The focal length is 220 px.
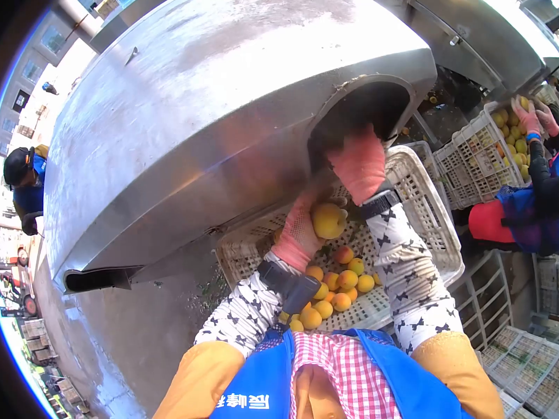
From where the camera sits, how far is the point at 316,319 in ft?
1.780

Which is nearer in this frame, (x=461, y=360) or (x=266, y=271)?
(x=461, y=360)

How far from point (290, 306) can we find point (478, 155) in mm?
873

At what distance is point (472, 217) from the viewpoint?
619mm

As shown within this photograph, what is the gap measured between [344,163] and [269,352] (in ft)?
0.928

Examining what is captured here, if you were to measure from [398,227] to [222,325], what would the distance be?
309 millimetres

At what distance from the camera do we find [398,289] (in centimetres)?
26.6

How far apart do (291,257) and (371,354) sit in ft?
0.623

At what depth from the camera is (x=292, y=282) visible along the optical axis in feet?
1.057

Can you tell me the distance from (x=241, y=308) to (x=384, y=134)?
1.359 feet

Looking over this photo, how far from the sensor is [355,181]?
0.293 meters

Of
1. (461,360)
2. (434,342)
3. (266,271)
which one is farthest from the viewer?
(266,271)

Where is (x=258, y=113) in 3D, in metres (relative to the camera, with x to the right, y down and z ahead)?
(-0.023, -0.096, 0.200)

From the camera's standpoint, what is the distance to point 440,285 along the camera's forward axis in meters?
0.240

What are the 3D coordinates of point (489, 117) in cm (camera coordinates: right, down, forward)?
(69.1, -32.6, 40.8)

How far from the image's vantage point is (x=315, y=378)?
6.95 inches

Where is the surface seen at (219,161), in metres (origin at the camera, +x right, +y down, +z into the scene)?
(-0.064, -0.051, 0.218)

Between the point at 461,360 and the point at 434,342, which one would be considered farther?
the point at 434,342

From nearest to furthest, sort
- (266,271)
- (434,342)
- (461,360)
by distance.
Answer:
(461,360) < (434,342) < (266,271)

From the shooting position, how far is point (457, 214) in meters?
1.037

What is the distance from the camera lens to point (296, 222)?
0.331 m

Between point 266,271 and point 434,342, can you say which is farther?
point 266,271

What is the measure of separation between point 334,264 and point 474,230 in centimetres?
62.2
